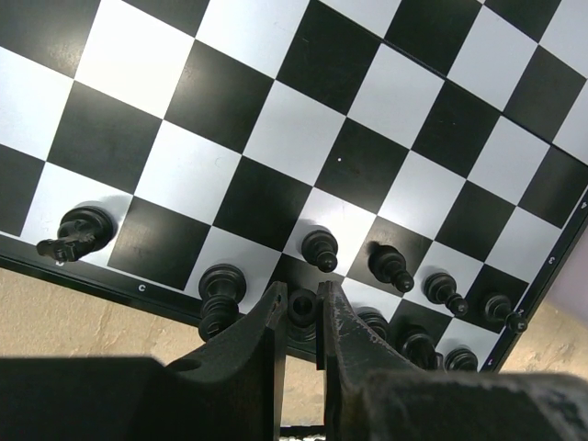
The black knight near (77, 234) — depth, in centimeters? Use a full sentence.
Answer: From the lens, the black knight near (77, 234) is about 14.0 cm away.
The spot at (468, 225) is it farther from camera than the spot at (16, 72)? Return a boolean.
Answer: true
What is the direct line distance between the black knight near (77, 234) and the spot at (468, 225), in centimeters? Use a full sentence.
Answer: Taking depth into account, the black knight near (77, 234) and the spot at (468, 225) are 16.0 cm apart.
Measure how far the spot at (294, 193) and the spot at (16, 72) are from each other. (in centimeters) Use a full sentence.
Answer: The actual distance between the spot at (294, 193) and the spot at (16, 72) is close to 10.5 cm.
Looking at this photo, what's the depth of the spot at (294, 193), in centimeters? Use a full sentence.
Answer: Along the camera's viewing axis, the spot at (294, 193) is 16.5 cm out.
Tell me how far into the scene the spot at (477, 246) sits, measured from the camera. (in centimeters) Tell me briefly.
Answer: The spot at (477, 246) is at a depth of 18.3 cm.
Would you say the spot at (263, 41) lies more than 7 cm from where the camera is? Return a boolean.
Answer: true
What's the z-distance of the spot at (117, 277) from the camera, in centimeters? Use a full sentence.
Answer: The camera is separated from the spot at (117, 277) by 16.6 cm.
